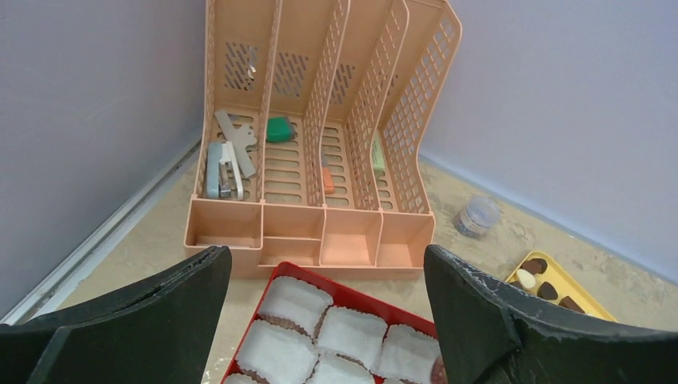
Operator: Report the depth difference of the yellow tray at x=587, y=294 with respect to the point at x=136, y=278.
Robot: 18.5 cm
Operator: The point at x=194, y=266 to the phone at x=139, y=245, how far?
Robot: Not in this picture
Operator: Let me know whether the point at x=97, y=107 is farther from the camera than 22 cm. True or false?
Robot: True
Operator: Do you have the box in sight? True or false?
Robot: True
